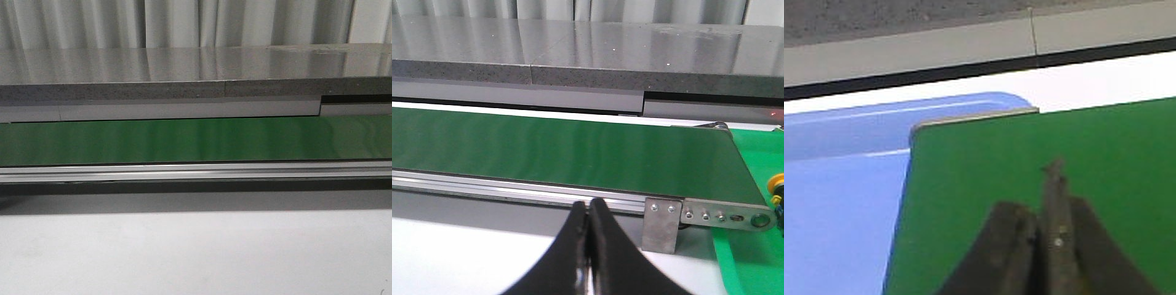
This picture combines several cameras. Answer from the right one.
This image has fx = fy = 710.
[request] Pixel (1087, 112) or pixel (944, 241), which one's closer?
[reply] pixel (944, 241)
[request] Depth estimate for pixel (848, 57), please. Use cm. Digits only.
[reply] 60.9
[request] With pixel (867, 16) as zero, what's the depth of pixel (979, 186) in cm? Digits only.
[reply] -20.0
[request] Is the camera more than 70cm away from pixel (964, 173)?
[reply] no
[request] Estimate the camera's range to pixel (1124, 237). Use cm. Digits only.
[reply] 33.4
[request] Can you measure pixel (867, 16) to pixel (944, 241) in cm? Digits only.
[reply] 28.4
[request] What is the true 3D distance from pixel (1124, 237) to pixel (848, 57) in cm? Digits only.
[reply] 34.8
